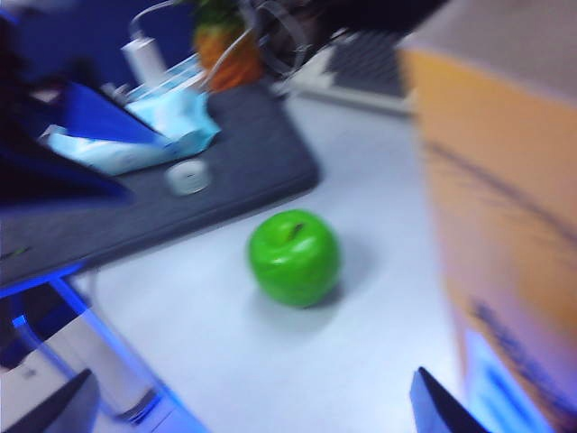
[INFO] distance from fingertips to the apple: 0.227 m.
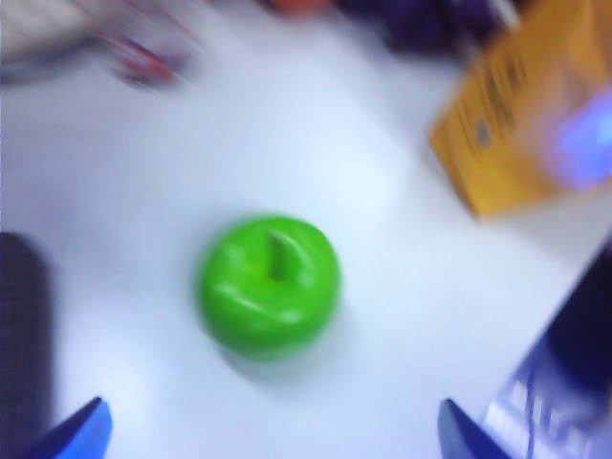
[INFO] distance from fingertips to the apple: 0.118 m.
